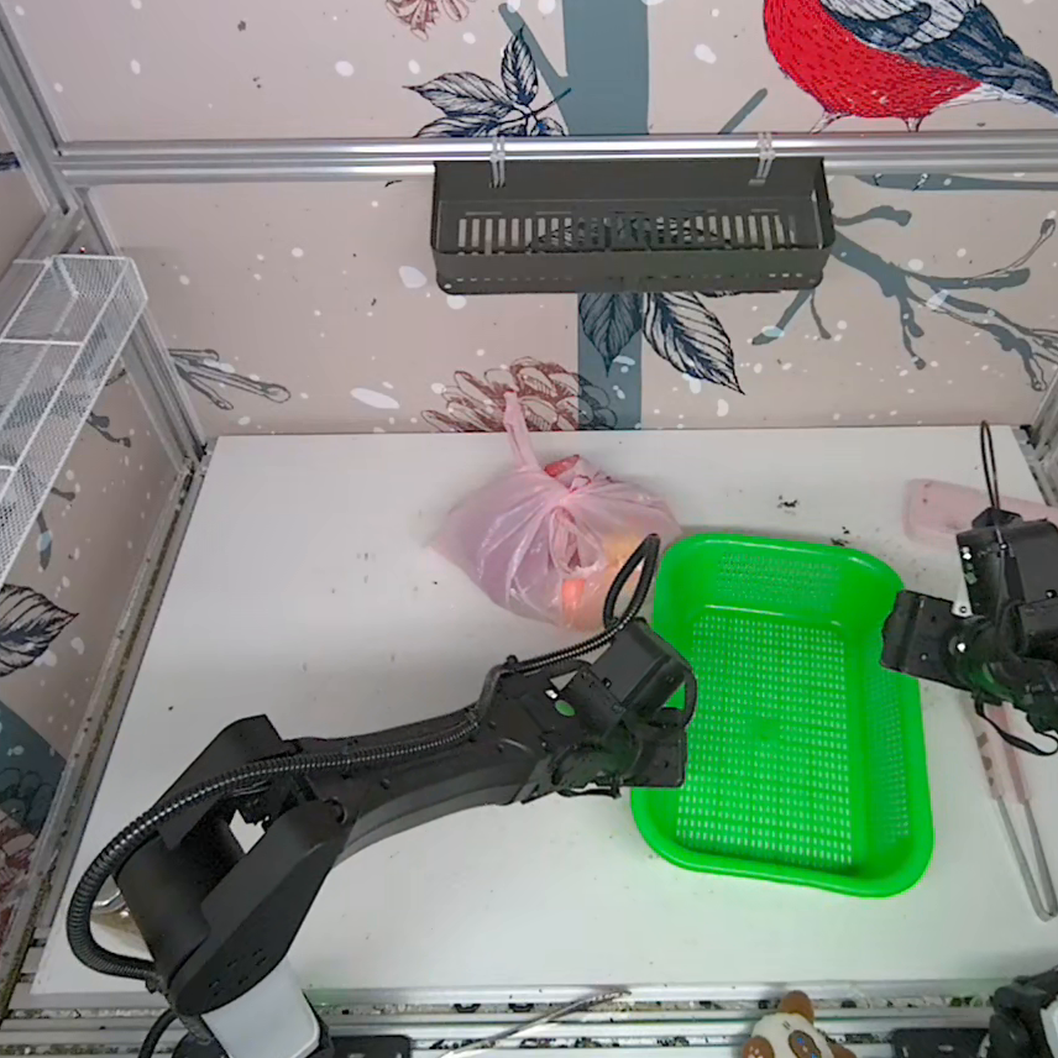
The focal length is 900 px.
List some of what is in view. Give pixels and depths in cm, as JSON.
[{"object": "black hanging wire basket", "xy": [498, 226], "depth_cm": 97.4}]
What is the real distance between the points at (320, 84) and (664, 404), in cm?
59.3
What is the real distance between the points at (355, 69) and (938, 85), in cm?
60.7
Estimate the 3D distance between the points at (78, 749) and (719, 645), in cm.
73.4
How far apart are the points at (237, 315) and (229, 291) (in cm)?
3.3
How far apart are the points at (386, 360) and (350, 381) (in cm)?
6.4
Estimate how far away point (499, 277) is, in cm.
94.1
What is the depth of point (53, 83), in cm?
92.6
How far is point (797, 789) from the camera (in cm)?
91.0
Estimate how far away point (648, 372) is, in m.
1.227
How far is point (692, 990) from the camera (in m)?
0.810
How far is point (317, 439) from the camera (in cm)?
128.1
